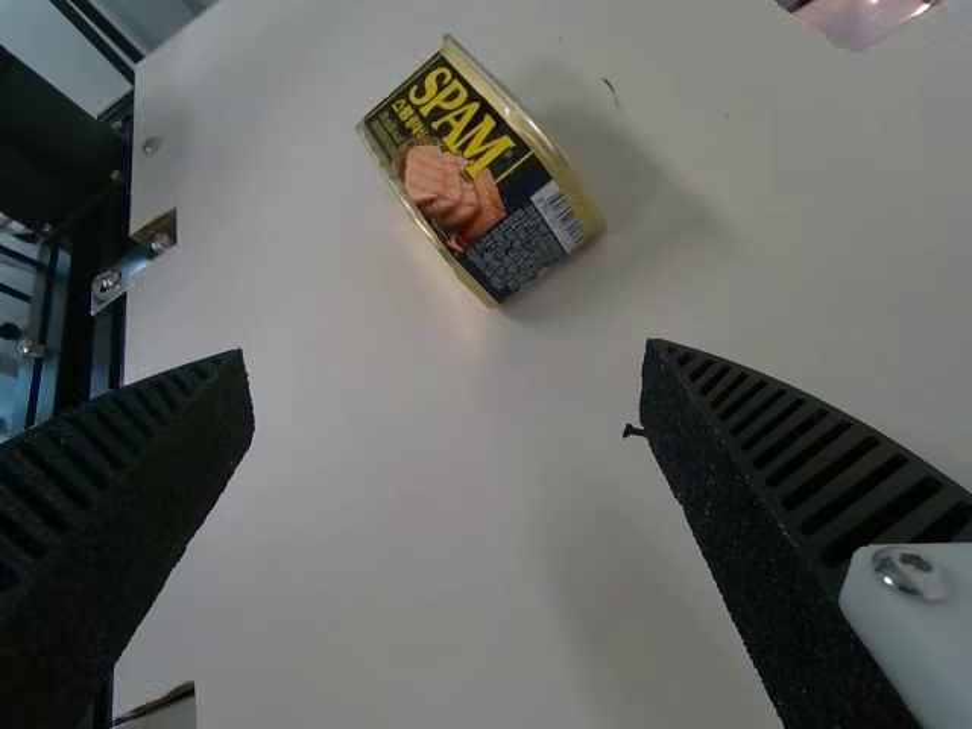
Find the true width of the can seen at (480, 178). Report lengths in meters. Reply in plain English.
Edge to edge, the can seen at (480, 178) spans 0.05m.

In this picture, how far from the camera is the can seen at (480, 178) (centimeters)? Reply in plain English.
The depth of the can seen at (480, 178) is 19cm.

